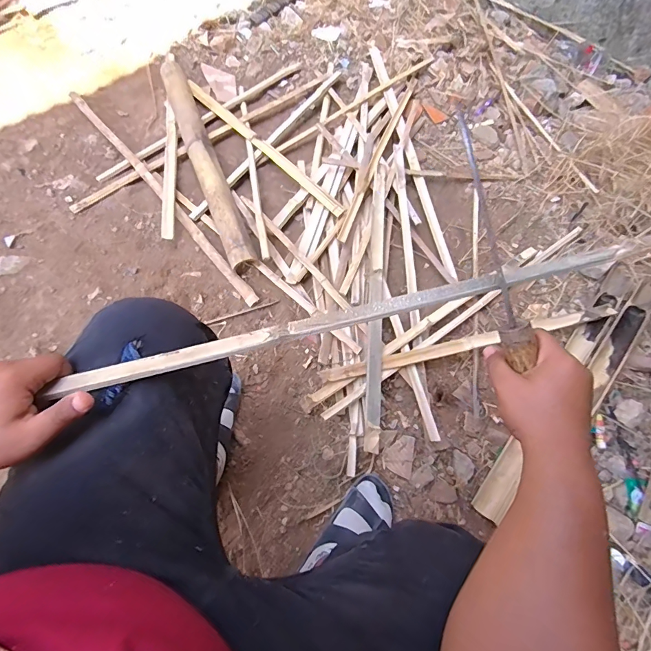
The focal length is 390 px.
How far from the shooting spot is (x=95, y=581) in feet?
1.064

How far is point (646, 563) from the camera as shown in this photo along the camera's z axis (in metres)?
0.753

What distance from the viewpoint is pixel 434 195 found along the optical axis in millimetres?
1185

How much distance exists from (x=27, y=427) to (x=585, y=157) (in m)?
1.527

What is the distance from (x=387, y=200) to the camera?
1.065m

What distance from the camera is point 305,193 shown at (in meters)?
1.066

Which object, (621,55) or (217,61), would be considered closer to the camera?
(217,61)

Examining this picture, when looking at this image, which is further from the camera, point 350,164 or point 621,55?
point 621,55

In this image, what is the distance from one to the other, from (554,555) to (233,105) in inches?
53.09

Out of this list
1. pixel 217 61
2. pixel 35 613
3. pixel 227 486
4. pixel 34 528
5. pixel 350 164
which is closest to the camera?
pixel 35 613

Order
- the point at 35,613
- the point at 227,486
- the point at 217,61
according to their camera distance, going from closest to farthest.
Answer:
the point at 35,613 → the point at 227,486 → the point at 217,61

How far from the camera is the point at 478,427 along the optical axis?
2.804ft

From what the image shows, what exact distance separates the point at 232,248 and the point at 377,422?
51.2cm

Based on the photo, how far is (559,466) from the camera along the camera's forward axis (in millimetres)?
318

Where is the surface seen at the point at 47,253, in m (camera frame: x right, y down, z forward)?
(-0.667, -0.173, 0.942)

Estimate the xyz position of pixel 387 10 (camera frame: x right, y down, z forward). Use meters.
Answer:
(0.231, -1.179, 1.469)

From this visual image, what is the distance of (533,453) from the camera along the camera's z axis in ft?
1.101

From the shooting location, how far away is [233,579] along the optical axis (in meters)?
0.397

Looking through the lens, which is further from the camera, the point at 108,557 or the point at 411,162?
the point at 411,162

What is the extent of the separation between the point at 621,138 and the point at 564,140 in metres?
0.157

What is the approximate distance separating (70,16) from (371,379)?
1.693m

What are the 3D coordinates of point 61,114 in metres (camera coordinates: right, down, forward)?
(-0.798, -0.638, 1.186)

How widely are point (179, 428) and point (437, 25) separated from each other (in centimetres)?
167.1
